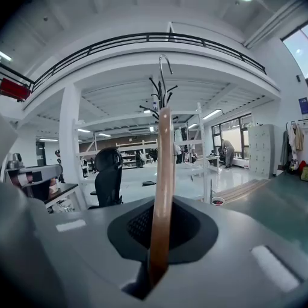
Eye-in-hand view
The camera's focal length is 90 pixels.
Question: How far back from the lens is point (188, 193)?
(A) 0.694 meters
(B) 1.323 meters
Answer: (B)

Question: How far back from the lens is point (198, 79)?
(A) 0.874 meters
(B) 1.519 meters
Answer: (B)

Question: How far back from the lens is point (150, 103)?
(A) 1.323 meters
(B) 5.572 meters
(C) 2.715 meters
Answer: (C)

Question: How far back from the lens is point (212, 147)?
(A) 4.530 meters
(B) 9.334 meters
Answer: (A)

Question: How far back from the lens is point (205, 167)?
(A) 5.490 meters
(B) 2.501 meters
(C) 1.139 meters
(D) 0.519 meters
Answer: (C)

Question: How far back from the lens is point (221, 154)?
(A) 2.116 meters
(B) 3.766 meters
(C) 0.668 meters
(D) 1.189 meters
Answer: (B)

